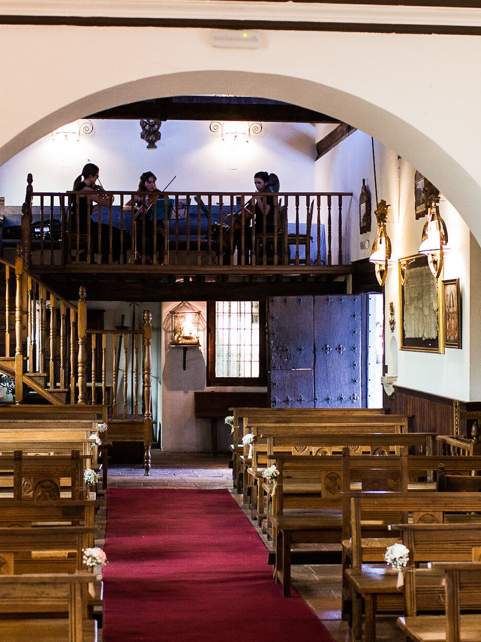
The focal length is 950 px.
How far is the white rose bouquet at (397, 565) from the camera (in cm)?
408.2
